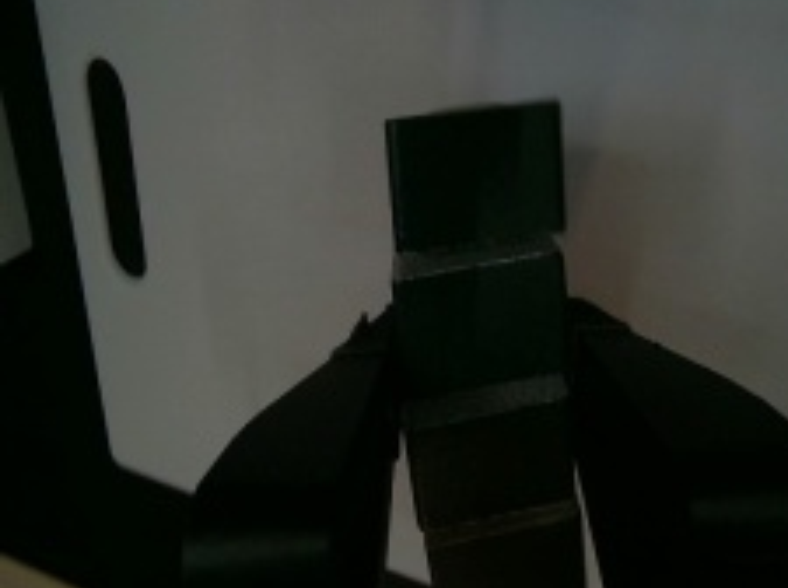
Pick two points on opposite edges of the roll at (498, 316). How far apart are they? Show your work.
True size ≈ 3.4 cm
Opposite edges: (398, 329), (561, 308)
Size in the image = √((561 - 398)² + (329 - 308)²) = 164 px
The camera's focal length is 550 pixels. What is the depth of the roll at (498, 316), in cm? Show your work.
Depth = focal length · true size / size in the image = 550 · 3.4 / 164 = 11.4 cm
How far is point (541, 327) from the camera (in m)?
0.113
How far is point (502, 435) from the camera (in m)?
0.113
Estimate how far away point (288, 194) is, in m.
0.237
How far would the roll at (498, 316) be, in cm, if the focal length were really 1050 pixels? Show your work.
Depth = focal length · true size / size in the image = 1050 · 3.4 / 164 = 21.8 cm
